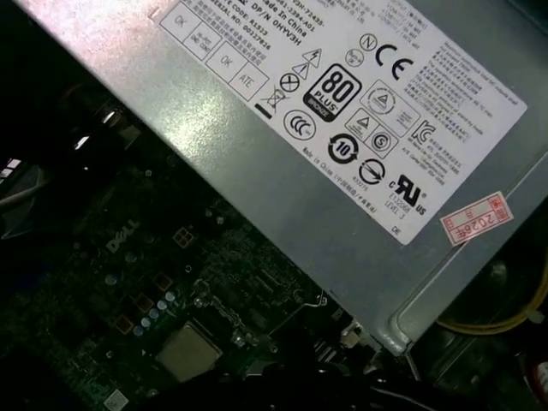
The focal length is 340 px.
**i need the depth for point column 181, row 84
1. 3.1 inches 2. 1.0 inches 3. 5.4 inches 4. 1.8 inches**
1

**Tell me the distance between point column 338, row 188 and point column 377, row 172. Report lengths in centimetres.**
1.0 centimetres

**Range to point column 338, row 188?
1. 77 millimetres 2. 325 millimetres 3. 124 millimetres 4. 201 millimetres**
1

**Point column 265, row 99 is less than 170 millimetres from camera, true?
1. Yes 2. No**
1

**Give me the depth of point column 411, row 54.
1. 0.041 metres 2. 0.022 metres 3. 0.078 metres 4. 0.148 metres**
3

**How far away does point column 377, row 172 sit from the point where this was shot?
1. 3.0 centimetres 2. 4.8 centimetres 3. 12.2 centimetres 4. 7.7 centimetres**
4

